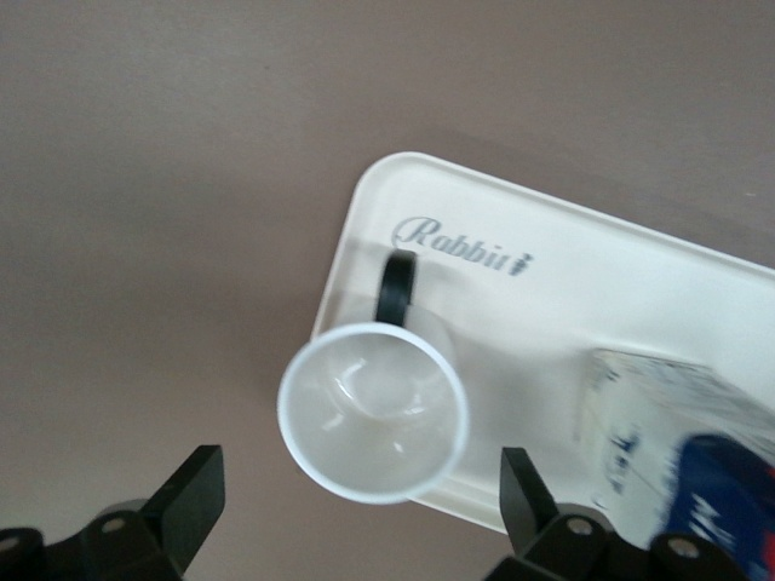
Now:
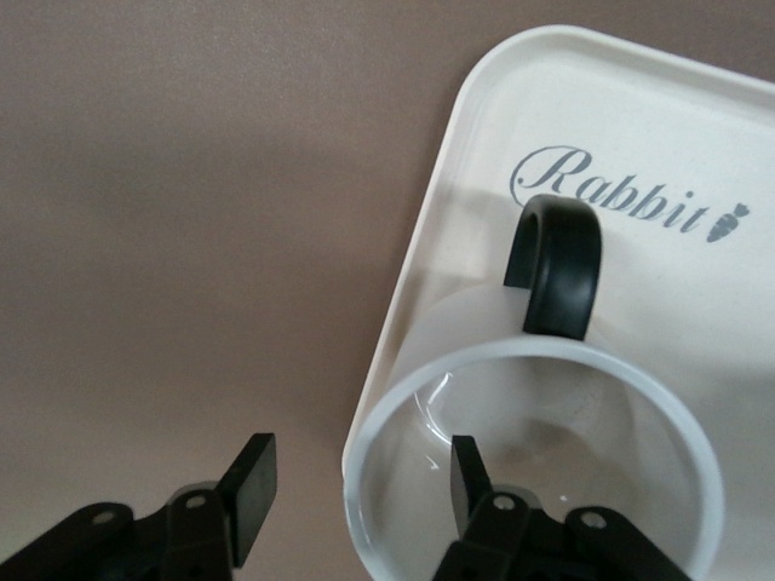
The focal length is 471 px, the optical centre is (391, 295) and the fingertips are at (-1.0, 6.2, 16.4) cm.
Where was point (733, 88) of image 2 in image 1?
[515, 189]
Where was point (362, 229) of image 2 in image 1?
[302, 265]
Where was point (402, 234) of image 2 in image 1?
[325, 268]
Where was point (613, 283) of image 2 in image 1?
[457, 301]
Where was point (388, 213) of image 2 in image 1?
[318, 255]
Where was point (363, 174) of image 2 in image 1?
[302, 231]
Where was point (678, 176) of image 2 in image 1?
[491, 236]
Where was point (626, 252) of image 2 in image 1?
[463, 281]
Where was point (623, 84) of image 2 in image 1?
[454, 184]
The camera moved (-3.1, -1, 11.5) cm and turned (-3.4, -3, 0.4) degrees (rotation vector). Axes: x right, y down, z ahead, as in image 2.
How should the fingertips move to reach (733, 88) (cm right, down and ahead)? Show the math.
Same point in image 1: (515, 189)
Lens distortion: small
With the camera's turn undone = (515, 189) rotated by (3.4, 3, -0.4) degrees = (543, 156)
Shift in x = 543 - 733 = -190 px
Pixels from centre = 543 - 391 = 152 px
Depth = (focal length * move right - pixels from centre * move ahead) / shift = (471 * (-3.1) - 152 * 11.5) / (-190) = (-1460.1 - 1748) / (-190) = -3208.1 / (-190) = 16.9 cm
Right of the camera = (x - centre x) * depth / focal length = (733 - 391) * 16.9 / 471 = 12.3 cm
Down from the camera = (y - centre y) * depth / focal length = (88 - 295) * 16.9 / 471 = -7.4 cm
Offset = (right, down, depth) - fingertips = (12.3, -7.4, 16.9) - (-1.0, 6.2, 16.4) = (13.3, -13.6, 0.5) cm
Between the fingers? no
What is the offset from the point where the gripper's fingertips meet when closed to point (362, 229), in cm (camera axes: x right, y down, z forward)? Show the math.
Same point in image 1: (302, 265)
Lens distortion: small
With the camera's turn undone = (302, 265) rotated by (3.4, 3, -0.4) degrees = (327, 238)
Shift in x = 327 - 362 = -35 px
Pixels from centre = 327 - 391 = -64 px
Depth = (focal length * move right - pixels from centre * move ahead) / shift = (471 * (-3.1) - (-64) * 11.5) / (-35) = (-1460.1 - (-736)) / (-35) = -724.1 / (-35) = 20.7 cm
Right of the camera = (x - centre x) * depth / focal length = (362 - 391) * 20.7 / 471 = -1.3 cm
Down from the camera = (y - centre y) * depth / focal length = (229 - 295) * 20.7 / 471 = -2.9 cm
Offset = (right, down, depth) - fingertips = (-1.3, -2.9, 20.7) - (-1.0, 6.2, 16.4) = (-0.3, -9.1, 4.3) cm
Between the fingers? no
